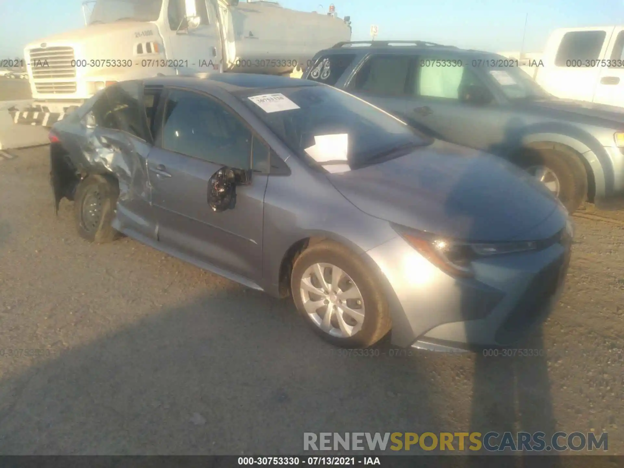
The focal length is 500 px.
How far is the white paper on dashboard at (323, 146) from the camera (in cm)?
344.3
